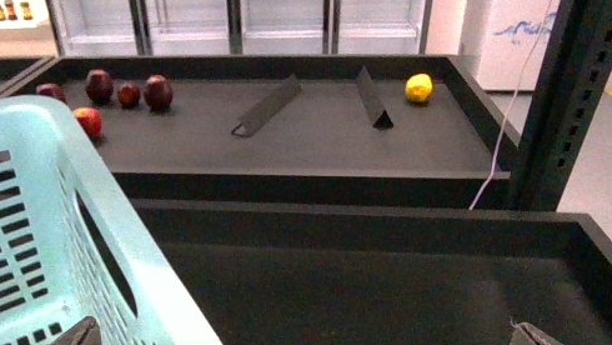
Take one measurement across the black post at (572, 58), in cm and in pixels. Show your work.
Physical size ≈ 8.3 cm
Edges: (547, 49), (608, 73)
Size in pixels = √((608 − 547)² + (73 − 49)²) = 66 px
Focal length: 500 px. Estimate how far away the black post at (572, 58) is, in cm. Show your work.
Distance = focal length × physical size / size in pixels = 500 × 8.3 / 66 = 62.9 cm
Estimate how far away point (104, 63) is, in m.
1.471
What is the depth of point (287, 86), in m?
1.352
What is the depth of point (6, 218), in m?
0.375
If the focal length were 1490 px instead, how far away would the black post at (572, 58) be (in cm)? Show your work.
Distance = focal length × physical size / size in pixels = 1490 × 8.3 / 66 = 187.4 cm
